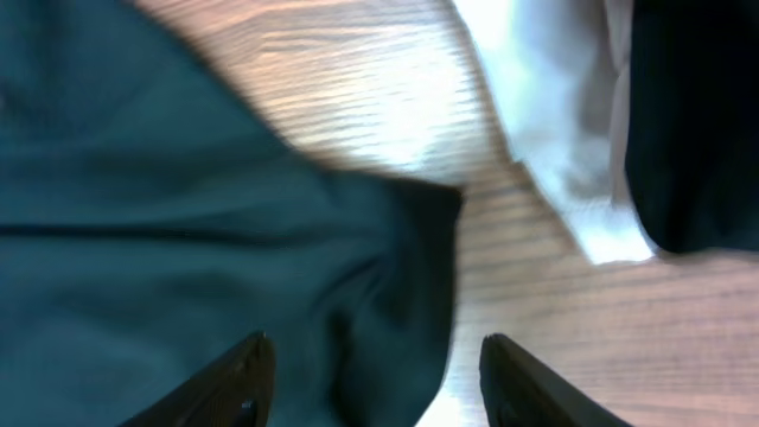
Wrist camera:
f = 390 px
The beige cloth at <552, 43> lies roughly 11 cm from the fingertips.
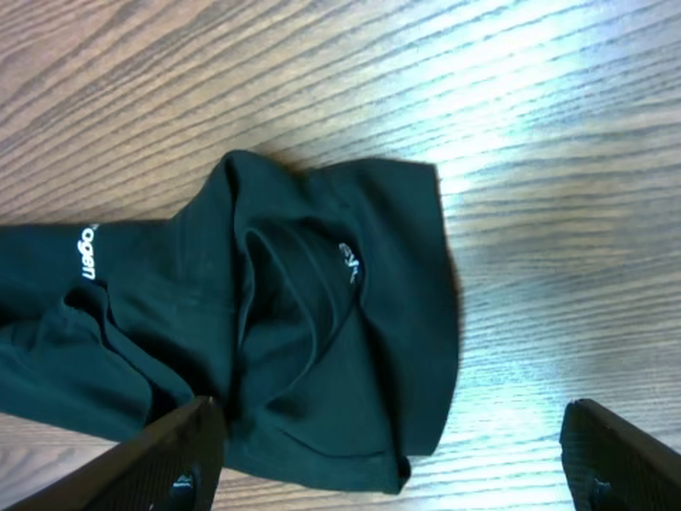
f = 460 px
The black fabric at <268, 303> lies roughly 17 cm from the fingertips.
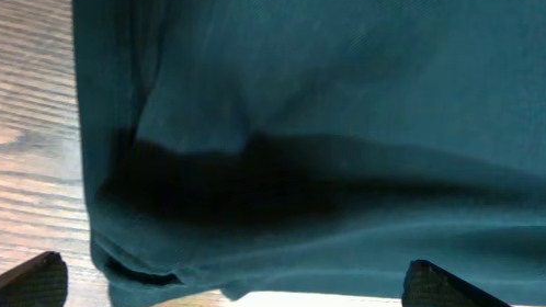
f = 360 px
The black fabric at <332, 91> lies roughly 7 cm from the fingertips.
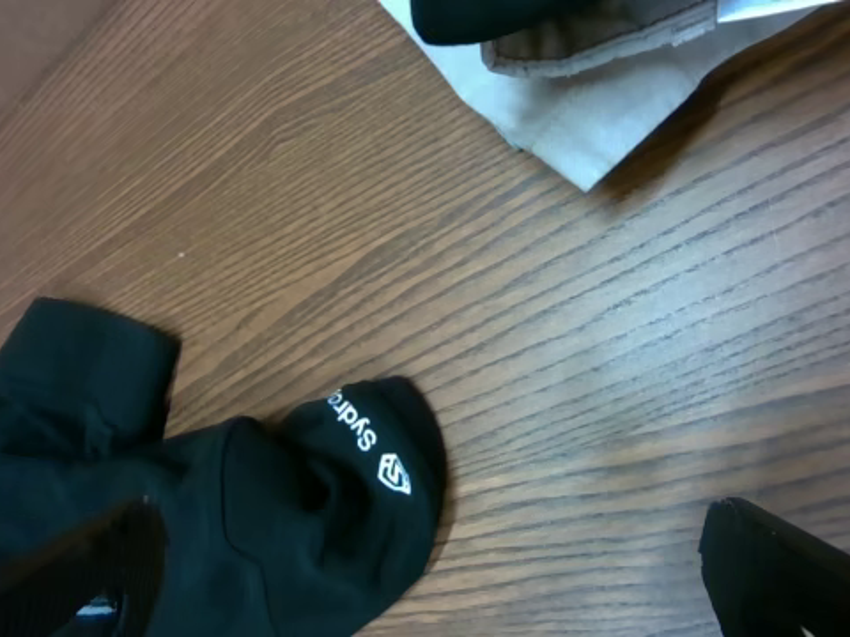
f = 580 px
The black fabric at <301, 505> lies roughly 18 cm from the fingertips.
